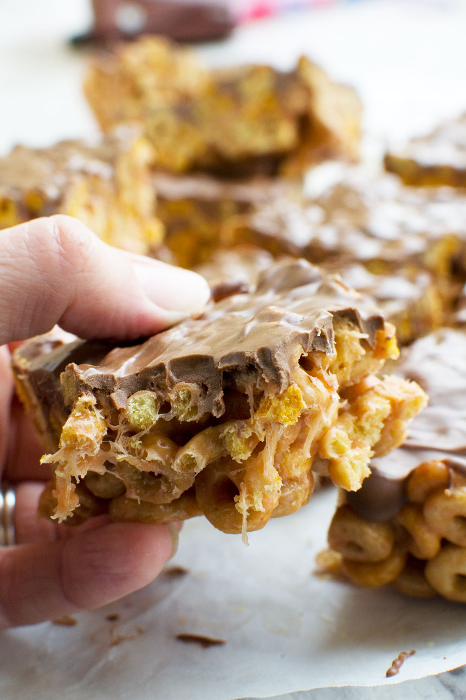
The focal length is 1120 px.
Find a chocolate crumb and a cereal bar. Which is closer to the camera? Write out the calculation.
Chocolate crumb: at (200, 640), depth ≈ 20.5 cm
Cereal bar: at (229, 408), depth ≈ 17.6 cm
Comparison: 17.6 < 20.5
Closer to the camera: cereal bar
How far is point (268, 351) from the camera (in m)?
0.168
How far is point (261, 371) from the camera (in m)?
0.169
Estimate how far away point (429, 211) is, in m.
0.304
